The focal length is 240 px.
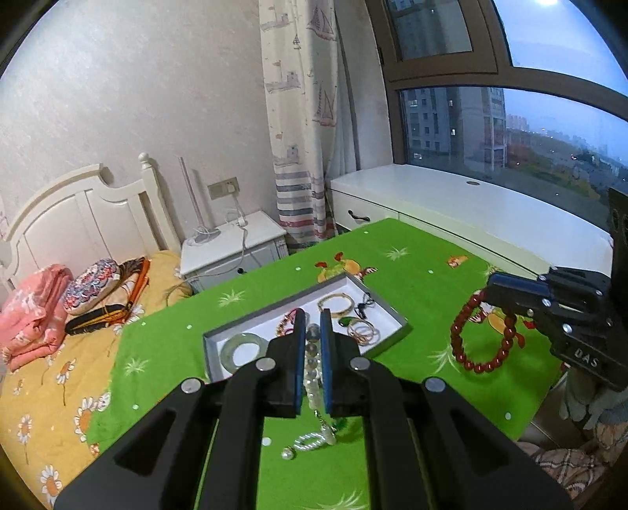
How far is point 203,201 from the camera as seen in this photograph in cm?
124.7

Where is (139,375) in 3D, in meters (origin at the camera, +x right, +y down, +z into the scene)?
(-0.322, 0.218, 0.324)

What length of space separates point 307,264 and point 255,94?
3.725ft

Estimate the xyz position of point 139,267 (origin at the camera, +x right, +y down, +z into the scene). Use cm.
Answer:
(-86.6, 4.8, 98.5)

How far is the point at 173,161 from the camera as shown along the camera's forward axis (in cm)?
107.4

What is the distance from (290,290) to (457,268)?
35.4 cm

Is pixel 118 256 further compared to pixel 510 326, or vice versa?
pixel 118 256

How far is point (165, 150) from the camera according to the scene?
1025 mm

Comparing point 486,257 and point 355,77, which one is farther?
point 355,77

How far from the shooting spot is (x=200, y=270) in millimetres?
985

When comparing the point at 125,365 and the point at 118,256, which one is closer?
the point at 125,365

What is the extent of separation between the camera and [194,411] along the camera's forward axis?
0.062 metres

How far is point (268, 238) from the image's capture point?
3.564 feet

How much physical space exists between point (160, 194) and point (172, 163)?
0.602ft

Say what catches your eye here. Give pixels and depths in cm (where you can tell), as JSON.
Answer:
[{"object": "yellow floral sheet", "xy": [47, 392]}, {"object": "white cabinet", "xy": [471, 204], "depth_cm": 55.6}, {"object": "white nightstand", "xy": [236, 251], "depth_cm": 102.5}, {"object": "pale bead necklace", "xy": [313, 373]}]

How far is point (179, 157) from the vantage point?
3.544 feet

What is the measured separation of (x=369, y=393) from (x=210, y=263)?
3.389 ft

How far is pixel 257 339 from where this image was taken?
1.190ft
